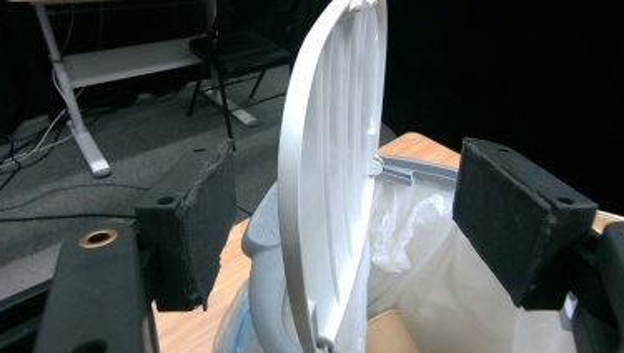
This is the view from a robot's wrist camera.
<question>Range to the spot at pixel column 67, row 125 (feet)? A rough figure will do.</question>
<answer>6 feet</answer>
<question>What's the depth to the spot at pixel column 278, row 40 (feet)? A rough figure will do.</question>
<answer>7 feet</answer>
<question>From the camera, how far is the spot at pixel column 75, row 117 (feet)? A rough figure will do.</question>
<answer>6 feet</answer>
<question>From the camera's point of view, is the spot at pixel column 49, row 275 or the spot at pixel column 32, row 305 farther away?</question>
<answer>the spot at pixel column 49, row 275</answer>
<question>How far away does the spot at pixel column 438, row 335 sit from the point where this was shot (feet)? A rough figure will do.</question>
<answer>1 foot</answer>
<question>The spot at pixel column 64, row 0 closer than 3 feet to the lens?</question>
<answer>no</answer>
